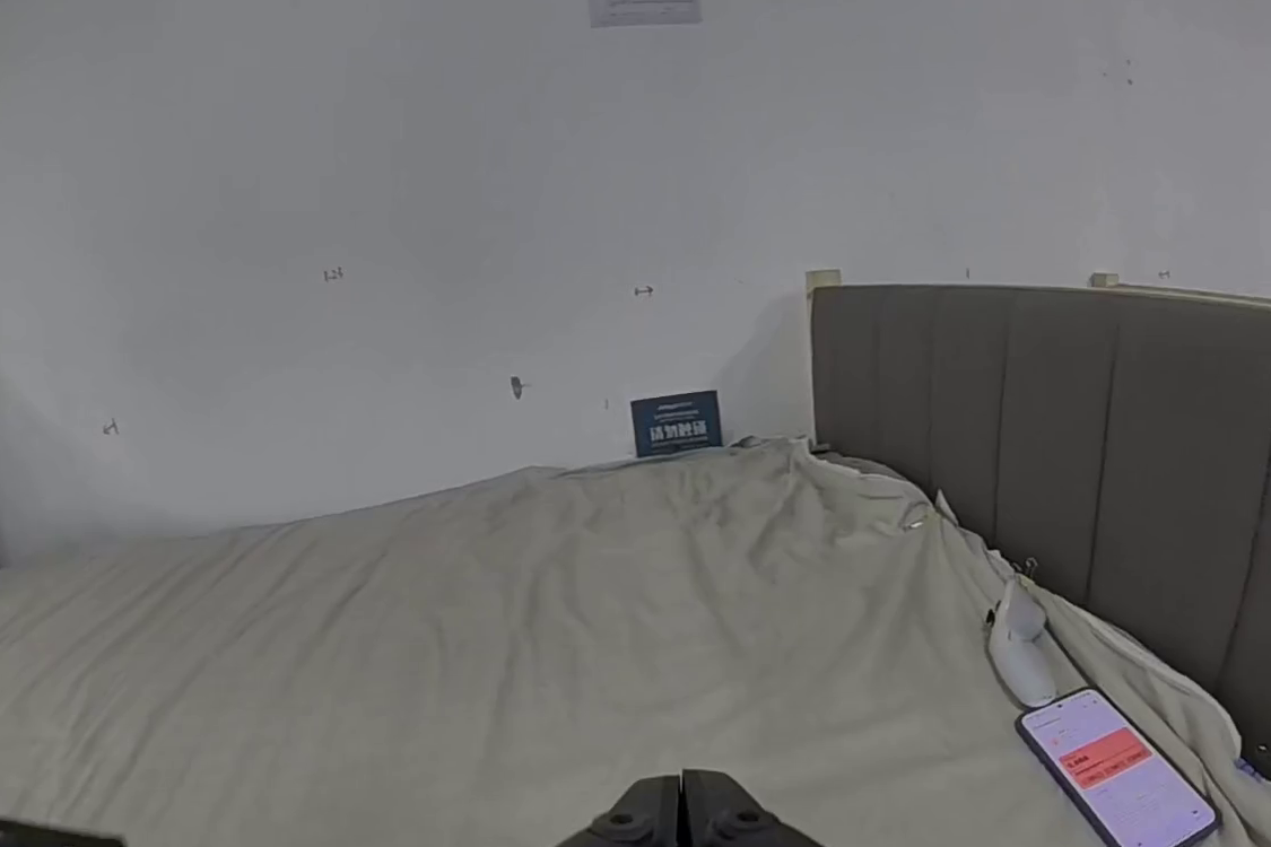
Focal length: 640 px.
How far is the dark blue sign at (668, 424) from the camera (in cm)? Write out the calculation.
Real size ~ 17.6 cm
Edges: (634, 429), (719, 418)
Apparent size = sqrt((719 - 634)**2 + (429 - 418)**2) = 86 px
Distance from the camera = focal length * real size / apparent size = 640 * 17.6 / 86 = 131.0 cm
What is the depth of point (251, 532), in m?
1.061
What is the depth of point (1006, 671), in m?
0.470
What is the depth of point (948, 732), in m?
0.436
